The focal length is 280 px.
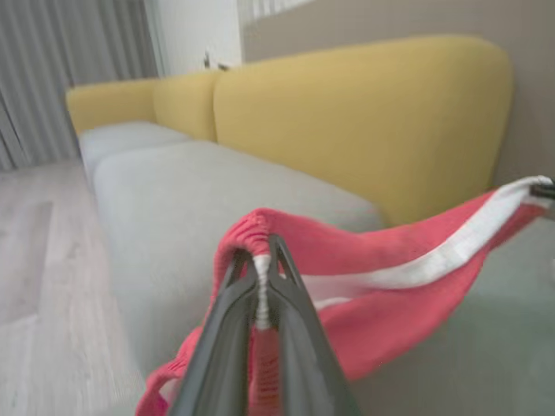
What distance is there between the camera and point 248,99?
3.656ft

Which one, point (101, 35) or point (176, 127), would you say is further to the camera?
point (101, 35)

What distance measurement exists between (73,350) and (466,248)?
896mm

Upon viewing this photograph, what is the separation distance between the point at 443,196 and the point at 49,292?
47.82 inches

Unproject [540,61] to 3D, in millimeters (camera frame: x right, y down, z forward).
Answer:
(588, -328, 647)

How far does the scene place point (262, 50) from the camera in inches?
58.14

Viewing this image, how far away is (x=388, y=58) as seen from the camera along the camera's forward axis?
25.32 inches

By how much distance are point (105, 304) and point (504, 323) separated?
0.966 meters

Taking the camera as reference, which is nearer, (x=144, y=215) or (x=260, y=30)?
(x=144, y=215)

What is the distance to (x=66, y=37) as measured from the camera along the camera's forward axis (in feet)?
8.198

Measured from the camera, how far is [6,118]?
7.820ft

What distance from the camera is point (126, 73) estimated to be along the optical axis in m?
2.882

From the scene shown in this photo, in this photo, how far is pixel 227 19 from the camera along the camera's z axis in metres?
1.626

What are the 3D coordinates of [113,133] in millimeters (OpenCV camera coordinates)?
(-1088, -497, 1818)

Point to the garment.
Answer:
(383,260)

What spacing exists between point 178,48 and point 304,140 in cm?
206.3

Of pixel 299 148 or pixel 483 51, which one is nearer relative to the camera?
pixel 483 51

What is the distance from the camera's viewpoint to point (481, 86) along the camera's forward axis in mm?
584
